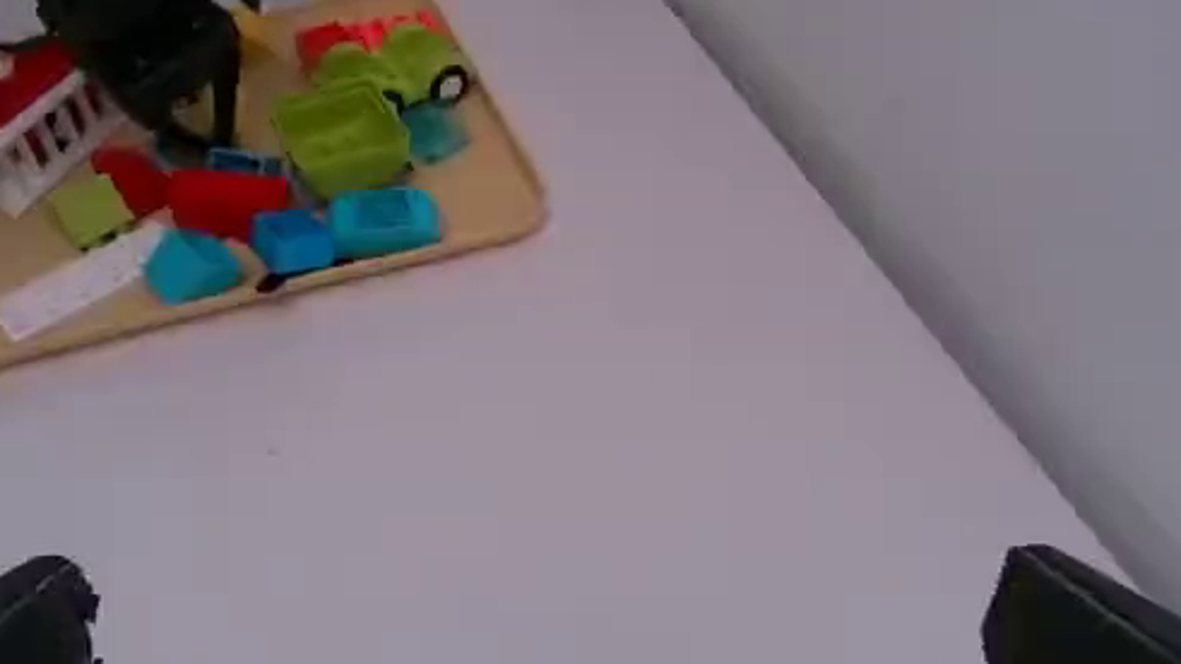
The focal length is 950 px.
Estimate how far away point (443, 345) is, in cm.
48.4
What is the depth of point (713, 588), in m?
0.40
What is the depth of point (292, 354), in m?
0.47
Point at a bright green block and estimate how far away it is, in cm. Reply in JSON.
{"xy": [90, 210], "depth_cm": 50.0}
